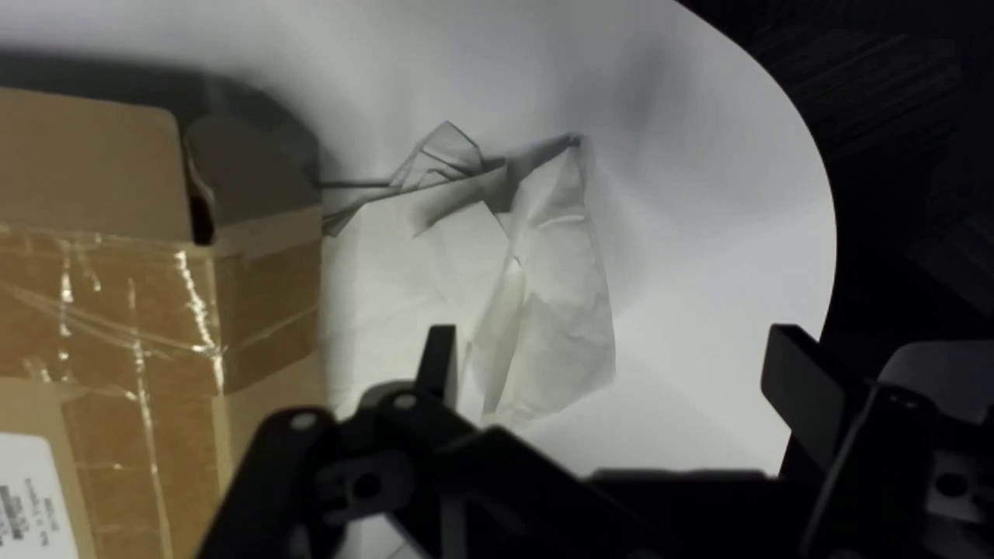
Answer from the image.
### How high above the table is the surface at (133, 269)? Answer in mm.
64 mm

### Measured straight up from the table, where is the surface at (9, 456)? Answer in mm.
57 mm

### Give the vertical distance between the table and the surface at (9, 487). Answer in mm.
57 mm

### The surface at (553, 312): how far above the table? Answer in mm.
27 mm

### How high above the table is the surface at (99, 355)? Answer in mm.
62 mm

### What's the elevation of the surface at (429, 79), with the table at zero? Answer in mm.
0 mm

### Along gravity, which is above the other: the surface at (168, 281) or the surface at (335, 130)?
The surface at (168, 281)

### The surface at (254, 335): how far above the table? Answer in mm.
58 mm

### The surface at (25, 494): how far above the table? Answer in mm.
57 mm

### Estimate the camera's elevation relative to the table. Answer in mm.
227 mm

